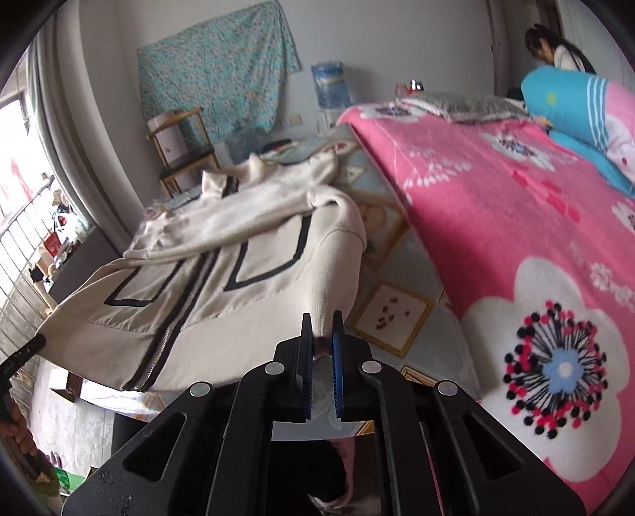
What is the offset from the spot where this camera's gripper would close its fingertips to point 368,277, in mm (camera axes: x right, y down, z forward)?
(50, -19, 149)

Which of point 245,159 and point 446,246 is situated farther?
point 245,159

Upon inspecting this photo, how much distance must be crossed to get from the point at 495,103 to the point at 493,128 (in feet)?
0.678

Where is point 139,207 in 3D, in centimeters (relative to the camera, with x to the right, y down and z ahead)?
(-140.8, -41.3, 143.0)

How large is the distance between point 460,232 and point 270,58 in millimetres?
2045

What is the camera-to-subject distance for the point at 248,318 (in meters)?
0.231

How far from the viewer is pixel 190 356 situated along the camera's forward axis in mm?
211

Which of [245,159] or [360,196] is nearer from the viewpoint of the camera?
[360,196]

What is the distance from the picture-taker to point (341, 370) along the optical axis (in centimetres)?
8.2

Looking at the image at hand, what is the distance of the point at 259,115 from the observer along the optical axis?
1.743m

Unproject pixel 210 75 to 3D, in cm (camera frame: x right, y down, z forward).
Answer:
(-92.6, -152.4, 138.9)

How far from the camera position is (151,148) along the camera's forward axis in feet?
5.016

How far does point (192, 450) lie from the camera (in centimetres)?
4.2

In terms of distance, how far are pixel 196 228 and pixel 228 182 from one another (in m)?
0.158

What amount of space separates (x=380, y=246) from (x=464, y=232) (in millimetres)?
119

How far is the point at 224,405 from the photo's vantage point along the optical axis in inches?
2.56

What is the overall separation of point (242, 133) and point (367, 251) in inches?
71.54

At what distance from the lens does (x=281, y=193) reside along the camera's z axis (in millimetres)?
401

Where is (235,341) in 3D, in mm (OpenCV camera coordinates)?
(-85, 75, 212)

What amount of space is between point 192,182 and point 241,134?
581mm

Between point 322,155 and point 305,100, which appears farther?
point 305,100

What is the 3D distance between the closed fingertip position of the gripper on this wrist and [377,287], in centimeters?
15.1

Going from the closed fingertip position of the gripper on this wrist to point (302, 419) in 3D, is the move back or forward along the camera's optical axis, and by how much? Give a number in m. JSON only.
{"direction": "back", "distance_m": 0.063}

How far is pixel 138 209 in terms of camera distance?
143.5cm

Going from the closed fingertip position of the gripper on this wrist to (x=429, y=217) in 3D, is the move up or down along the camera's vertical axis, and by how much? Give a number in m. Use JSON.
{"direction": "up", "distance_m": 0.105}

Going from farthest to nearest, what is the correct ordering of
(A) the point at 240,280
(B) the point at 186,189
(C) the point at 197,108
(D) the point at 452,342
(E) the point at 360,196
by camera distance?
1. (B) the point at 186,189
2. (C) the point at 197,108
3. (E) the point at 360,196
4. (A) the point at 240,280
5. (D) the point at 452,342

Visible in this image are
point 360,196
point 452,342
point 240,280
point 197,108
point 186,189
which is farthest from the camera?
point 186,189
